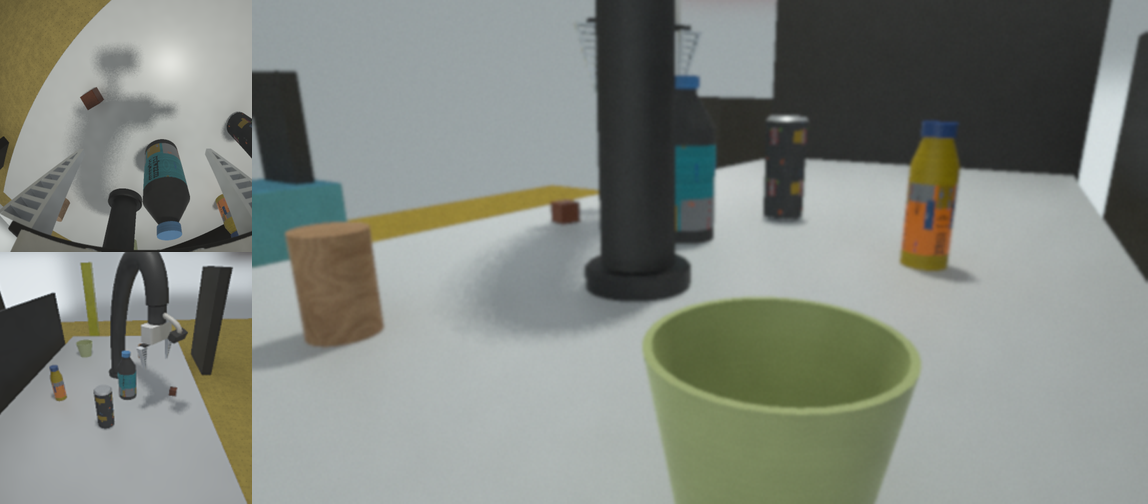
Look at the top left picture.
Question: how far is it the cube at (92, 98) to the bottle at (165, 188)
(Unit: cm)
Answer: 17.7 centimetres

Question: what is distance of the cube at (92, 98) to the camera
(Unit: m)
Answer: 0.244 metres

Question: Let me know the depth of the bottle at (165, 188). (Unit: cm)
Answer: 17.3 centimetres

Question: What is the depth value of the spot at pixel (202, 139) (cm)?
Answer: 27.3 centimetres

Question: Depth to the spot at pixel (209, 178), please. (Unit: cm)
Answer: 31.2 centimetres

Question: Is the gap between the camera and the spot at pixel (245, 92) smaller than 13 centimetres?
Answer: No

